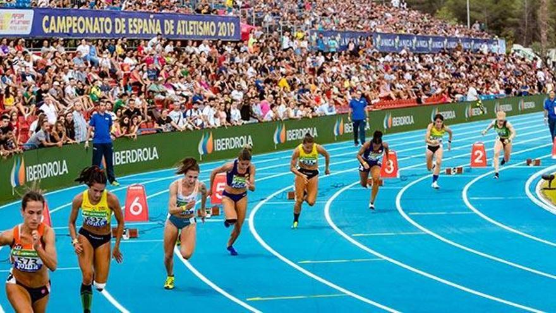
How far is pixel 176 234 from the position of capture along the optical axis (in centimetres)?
1463

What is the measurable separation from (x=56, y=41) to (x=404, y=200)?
40.5 feet

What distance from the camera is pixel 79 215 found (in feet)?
71.2

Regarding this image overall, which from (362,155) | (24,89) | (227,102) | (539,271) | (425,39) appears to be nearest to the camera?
(539,271)

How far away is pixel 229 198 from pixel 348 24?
3664 centimetres

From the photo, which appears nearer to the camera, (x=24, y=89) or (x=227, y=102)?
(x=24, y=89)

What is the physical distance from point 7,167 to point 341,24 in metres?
30.4

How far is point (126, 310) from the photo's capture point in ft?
44.3

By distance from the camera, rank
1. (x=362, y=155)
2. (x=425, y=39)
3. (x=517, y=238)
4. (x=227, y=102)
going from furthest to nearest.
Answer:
(x=425, y=39)
(x=227, y=102)
(x=362, y=155)
(x=517, y=238)

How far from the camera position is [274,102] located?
37.0 m

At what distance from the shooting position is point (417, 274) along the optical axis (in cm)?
1583

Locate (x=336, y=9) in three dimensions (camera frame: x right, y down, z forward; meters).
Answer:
(2.82, -7.09, 55.31)

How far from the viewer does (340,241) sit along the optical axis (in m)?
18.7

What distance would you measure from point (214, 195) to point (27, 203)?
41.9 feet

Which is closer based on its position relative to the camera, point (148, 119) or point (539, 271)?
point (539, 271)

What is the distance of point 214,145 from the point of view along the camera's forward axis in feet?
108

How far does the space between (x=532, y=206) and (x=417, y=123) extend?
24654 millimetres

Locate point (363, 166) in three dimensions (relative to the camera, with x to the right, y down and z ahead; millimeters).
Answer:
(1691, 200, 22688)

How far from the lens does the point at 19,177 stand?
946 inches

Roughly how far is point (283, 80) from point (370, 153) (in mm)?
16604

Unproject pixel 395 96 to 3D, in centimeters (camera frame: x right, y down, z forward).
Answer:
(490, -250, 4778)

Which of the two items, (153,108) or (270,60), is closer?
(153,108)

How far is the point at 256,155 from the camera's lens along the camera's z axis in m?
35.0
